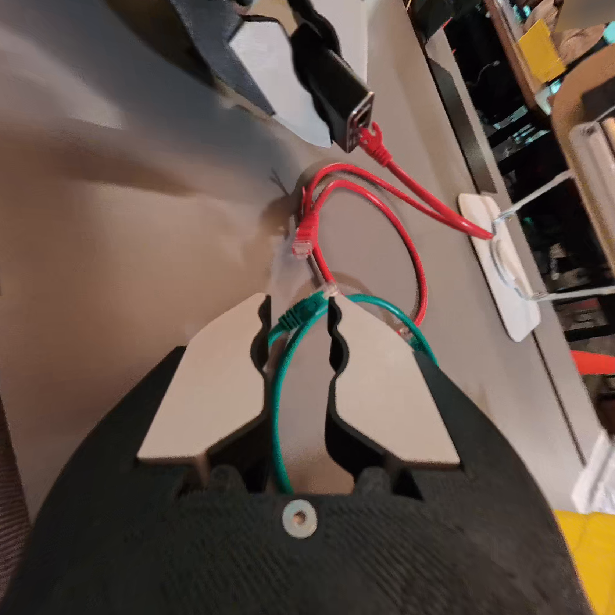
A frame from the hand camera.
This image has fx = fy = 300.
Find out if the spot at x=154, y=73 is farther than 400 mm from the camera no
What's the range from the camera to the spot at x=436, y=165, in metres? Depth: 0.420 m.
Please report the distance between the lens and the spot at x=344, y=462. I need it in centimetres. That's 7.5 cm.
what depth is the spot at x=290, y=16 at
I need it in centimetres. It's 29.6 cm away.
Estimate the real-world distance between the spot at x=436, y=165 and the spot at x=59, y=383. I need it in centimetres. Around 47.1 cm.
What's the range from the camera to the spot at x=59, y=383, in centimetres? Maybe 11.5 cm.
